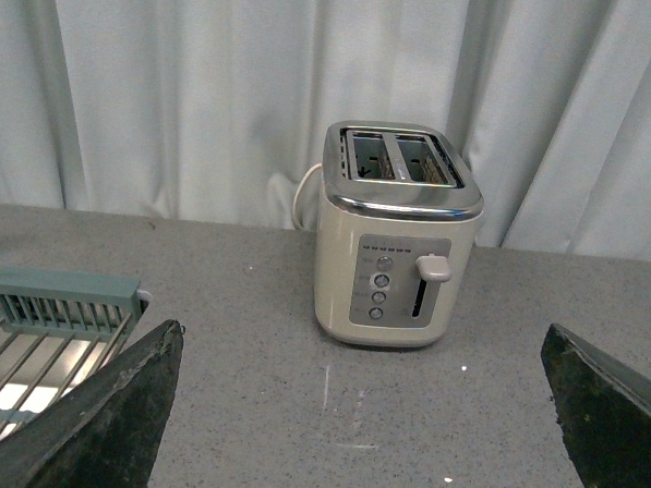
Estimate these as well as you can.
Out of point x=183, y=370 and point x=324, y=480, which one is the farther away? point x=183, y=370
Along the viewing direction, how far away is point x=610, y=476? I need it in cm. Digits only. 7.7
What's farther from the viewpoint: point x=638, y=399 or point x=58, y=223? point x=58, y=223
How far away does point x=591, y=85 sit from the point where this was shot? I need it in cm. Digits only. 53.4
